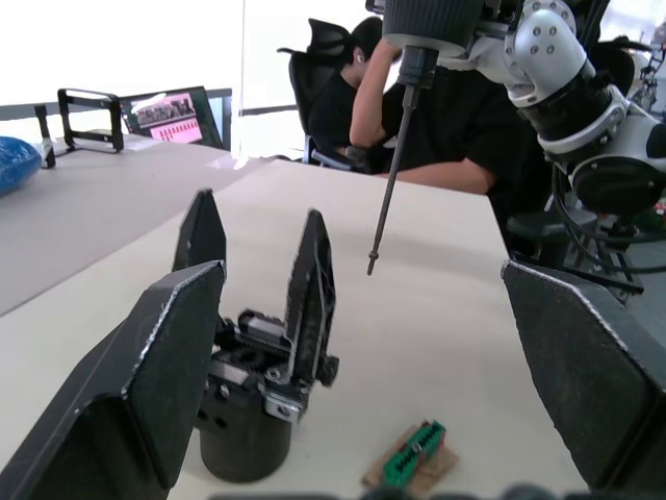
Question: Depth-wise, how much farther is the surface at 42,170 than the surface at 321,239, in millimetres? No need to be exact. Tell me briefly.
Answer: 414 mm more distance.

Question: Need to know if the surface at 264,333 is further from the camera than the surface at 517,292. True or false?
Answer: true

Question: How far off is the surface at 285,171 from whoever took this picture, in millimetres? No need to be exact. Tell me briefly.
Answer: I'd say 707 mm.

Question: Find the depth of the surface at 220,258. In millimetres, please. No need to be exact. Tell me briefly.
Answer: Depth: 192 mm.

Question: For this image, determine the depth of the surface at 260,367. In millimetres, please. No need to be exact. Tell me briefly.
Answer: The camera is 192 mm from the surface at 260,367.

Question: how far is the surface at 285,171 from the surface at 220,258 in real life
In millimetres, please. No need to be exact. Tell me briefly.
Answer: Straight line: 534 mm.

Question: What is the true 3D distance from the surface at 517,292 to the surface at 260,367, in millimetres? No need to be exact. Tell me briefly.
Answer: It comes to 134 mm.

